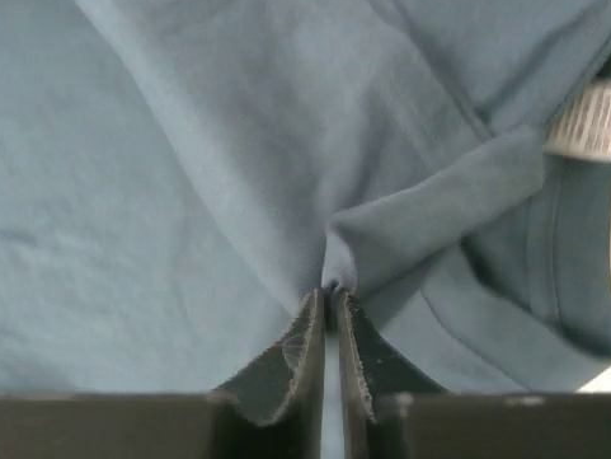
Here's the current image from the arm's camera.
Quick one: depth of the collar located at x=530, y=314 in cm?
About 19.9 cm
what depth is the surface at x=592, y=141 at
Use cm.
About 18.0 cm
What depth does the camera see the white label located at x=587, y=121 at in cm?
About 17.9 cm
Please report the distance between the lens and the surface at x=81, y=82. Use cm.
About 26.0 cm
the surface at x=309, y=224 further from lens than the surface at x=320, y=331
Yep
Any idea how far the white label located at x=587, y=121 is from the collar located at x=530, y=314 in cm?
About 7.9 cm
Say the depth of the surface at x=56, y=113. Use cm.
About 26.8 cm
What's the depth of the surface at x=247, y=111 in this frame in cm?
About 21.6 cm
